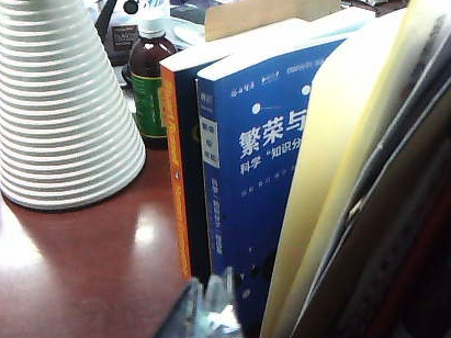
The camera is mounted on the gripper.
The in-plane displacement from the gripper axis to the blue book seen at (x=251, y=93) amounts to 0.8 cm to the right and 8.6 cm down.
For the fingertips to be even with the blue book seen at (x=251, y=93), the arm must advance 21.5 cm.
